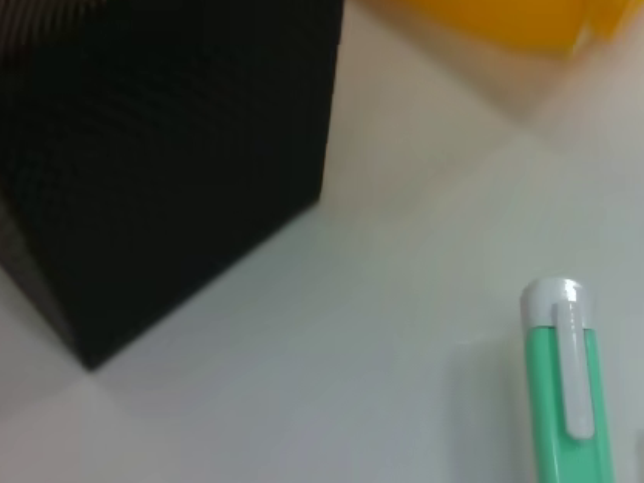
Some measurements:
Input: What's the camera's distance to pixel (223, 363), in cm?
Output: 22.1 centimetres
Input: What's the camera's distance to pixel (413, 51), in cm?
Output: 26.3 centimetres
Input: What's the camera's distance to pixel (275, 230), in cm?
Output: 23.5 centimetres
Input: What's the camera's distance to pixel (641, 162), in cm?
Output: 25.1 centimetres
